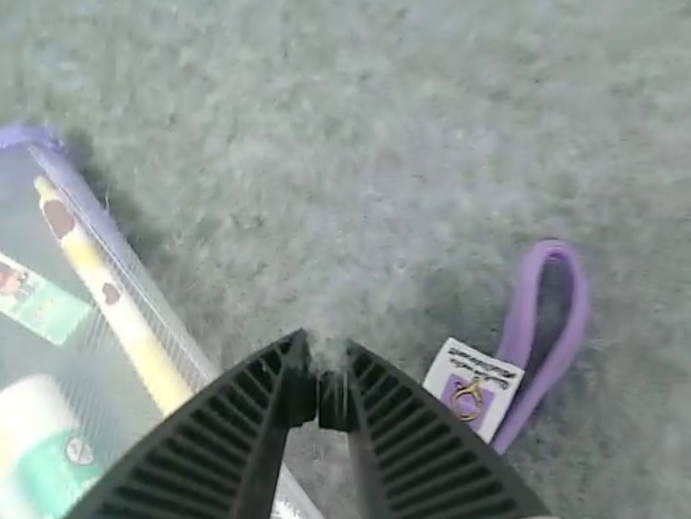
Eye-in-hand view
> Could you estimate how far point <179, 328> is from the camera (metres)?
approx. 0.216 meters
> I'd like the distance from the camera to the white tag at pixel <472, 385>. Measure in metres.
approx. 0.209 meters
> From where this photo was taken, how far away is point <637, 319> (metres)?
approx. 0.220 meters
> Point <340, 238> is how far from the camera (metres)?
approx. 0.231 meters
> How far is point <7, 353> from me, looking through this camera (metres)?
approx. 0.211 meters
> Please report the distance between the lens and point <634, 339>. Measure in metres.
approx. 0.217 meters
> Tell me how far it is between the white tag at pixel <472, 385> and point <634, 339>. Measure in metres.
approx. 0.064 meters
